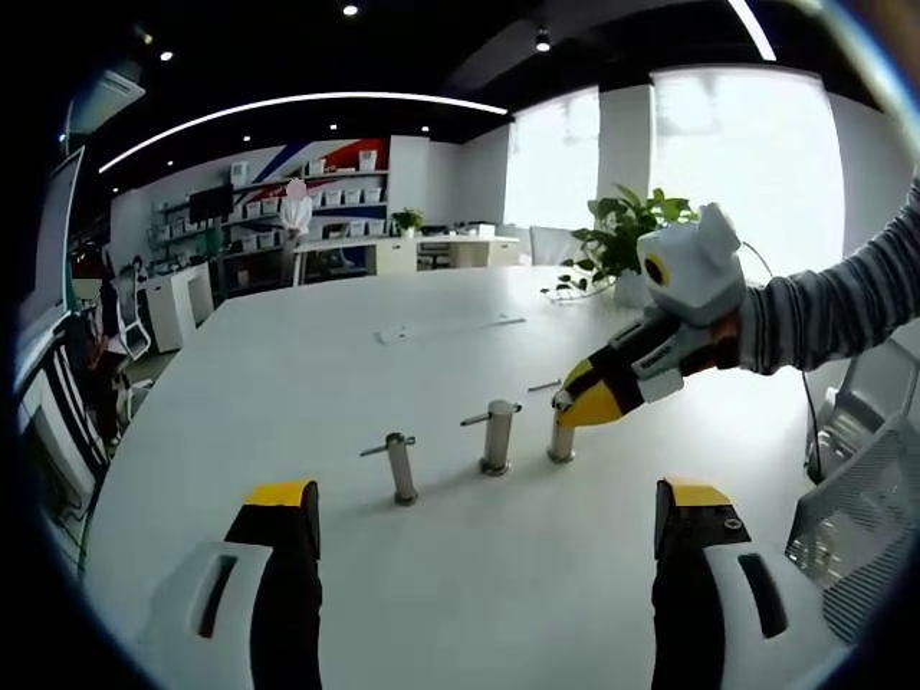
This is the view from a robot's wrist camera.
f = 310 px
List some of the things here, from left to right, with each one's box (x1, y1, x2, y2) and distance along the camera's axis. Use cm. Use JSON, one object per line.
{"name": "white storage bin", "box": [262, 197, 280, 214], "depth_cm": 375.6}
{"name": "white desk", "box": [293, 236, 519, 286], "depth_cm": 272.0}
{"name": "white storage bin", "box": [359, 150, 377, 172], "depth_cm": 417.1}
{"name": "white storage bin", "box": [367, 220, 385, 236], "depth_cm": 456.9}
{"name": "white cabinet", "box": [368, 239, 417, 276], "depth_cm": 277.7}
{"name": "green potted plant", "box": [391, 208, 424, 239], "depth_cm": 304.9}
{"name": "green potted plant", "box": [555, 185, 699, 308], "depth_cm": 75.2}

